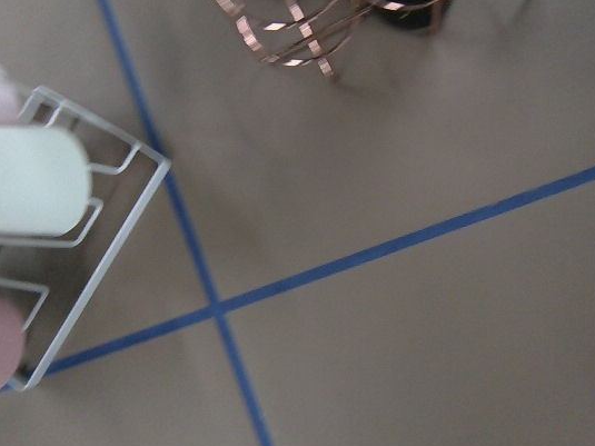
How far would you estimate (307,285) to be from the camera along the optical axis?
410 mm

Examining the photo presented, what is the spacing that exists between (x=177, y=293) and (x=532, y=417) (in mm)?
288

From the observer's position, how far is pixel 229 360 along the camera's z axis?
414mm

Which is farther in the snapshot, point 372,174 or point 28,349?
point 28,349

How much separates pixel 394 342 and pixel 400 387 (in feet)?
0.112

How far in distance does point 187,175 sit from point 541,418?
332mm

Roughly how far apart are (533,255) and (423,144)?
11.9 centimetres

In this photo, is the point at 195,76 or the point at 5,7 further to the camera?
the point at 5,7

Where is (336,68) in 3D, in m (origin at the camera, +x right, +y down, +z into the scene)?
(0.032, -0.127, 0.421)

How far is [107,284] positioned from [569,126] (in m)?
0.389

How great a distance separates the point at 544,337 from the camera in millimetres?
380

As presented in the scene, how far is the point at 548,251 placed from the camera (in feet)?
1.262

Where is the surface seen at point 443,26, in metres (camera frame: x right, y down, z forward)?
(0.118, -0.159, 0.412)

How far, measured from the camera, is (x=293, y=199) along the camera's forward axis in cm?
41.7

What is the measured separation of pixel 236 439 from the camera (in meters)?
0.408

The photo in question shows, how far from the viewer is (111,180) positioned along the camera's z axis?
0.441 meters

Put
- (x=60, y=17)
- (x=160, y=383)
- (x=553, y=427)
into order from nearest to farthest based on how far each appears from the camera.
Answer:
(x=553, y=427), (x=160, y=383), (x=60, y=17)

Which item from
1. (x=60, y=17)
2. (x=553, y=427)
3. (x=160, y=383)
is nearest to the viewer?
(x=553, y=427)

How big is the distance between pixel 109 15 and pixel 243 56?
0.128m

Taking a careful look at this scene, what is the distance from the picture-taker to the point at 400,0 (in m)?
0.387

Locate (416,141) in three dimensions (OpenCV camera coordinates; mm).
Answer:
(94, -64, 406)

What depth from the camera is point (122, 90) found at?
448mm

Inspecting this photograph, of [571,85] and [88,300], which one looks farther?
[88,300]
